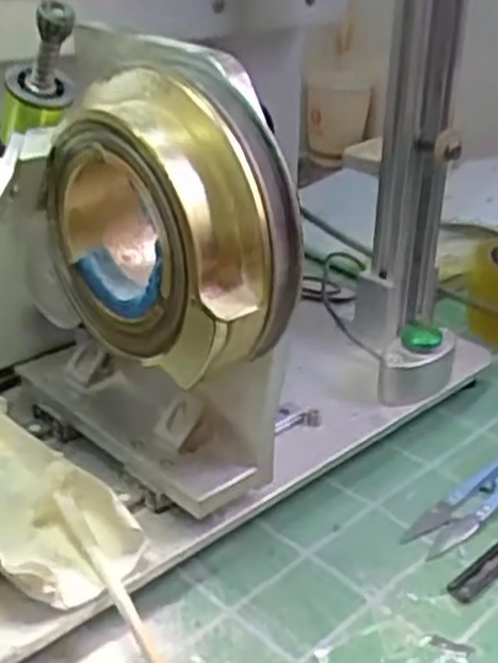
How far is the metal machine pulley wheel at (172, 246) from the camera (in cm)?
32.1
